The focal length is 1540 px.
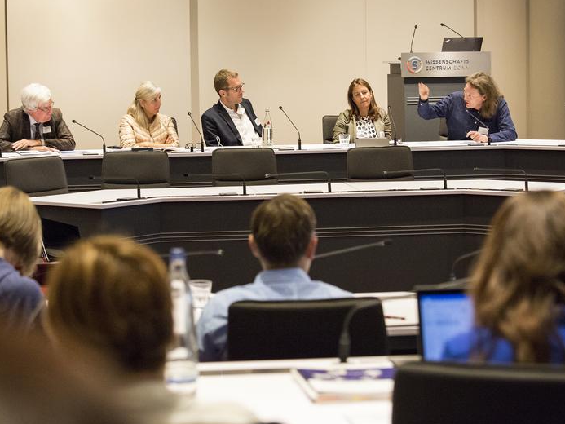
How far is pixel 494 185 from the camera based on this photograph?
31.7 feet

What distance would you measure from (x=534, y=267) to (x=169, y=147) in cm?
1066

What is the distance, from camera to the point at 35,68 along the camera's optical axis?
17084 millimetres

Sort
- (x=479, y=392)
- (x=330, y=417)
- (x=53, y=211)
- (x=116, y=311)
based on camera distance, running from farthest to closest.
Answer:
(x=53, y=211)
(x=330, y=417)
(x=479, y=392)
(x=116, y=311)

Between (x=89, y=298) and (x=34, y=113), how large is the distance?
1108 cm

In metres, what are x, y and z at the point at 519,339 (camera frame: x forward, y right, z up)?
(2.46, 0.38, -0.20)

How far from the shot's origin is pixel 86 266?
179 centimetres

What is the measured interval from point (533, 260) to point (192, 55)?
52.1ft

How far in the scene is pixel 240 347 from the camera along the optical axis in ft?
13.0

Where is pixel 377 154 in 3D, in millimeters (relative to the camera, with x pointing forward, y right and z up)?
(10575, 653, 393)

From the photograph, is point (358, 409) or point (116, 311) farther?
point (358, 409)

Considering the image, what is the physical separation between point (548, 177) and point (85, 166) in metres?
3.71

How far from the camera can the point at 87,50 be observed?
1741 cm

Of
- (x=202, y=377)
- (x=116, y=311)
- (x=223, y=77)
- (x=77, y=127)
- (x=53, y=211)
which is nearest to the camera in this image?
(x=116, y=311)

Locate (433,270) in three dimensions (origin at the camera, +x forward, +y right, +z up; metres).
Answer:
(9.20, 0.90, -0.35)

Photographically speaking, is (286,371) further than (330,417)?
Yes

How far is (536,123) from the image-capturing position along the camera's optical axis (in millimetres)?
19798

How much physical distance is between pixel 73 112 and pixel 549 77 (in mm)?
6030

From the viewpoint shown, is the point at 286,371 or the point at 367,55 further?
the point at 367,55

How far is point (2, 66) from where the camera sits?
1695 cm

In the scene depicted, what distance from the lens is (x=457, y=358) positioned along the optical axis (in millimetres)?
2703

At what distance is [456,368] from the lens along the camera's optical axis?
2.22m

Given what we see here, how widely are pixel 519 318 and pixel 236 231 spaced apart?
22.2ft
